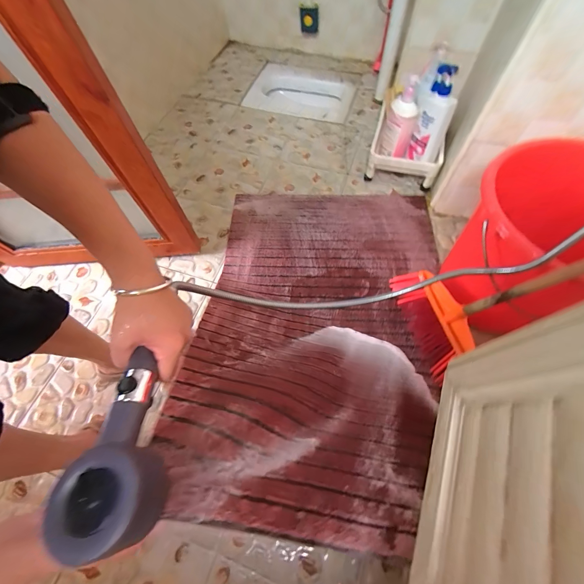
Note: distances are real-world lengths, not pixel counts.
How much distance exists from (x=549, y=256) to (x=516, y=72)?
44.8 cm

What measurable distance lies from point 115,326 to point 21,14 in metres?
0.481

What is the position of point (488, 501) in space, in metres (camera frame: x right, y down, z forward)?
(0.166, 0.176, 0.234)

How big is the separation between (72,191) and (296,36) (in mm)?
1951

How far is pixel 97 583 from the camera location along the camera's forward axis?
584 mm

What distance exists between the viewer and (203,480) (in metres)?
0.345

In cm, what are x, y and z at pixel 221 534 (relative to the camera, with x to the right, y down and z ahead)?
(-15.8, 53.7, 61.8)

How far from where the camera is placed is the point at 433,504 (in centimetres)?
29.3

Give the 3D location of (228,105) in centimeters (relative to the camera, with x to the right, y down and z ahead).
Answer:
(-32.2, -94.1, 140.5)

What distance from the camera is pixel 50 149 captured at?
0.239 metres

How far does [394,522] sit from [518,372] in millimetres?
333

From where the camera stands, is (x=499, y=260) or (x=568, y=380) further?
(x=499, y=260)

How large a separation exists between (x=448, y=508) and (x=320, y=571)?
502mm

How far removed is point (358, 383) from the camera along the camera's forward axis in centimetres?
67.1

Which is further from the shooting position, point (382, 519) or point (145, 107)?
point (145, 107)

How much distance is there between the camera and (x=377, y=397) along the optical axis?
645 mm

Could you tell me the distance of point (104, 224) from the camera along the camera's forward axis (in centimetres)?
26.6

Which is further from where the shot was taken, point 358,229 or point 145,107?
point 145,107

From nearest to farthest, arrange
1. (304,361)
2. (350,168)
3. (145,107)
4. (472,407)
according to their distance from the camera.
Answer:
(472,407), (304,361), (350,168), (145,107)

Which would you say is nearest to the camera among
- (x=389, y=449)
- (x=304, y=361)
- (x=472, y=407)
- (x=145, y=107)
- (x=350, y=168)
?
(x=472, y=407)

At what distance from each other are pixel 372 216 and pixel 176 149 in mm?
933

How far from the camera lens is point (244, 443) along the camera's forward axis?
41.2 centimetres

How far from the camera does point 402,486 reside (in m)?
0.473
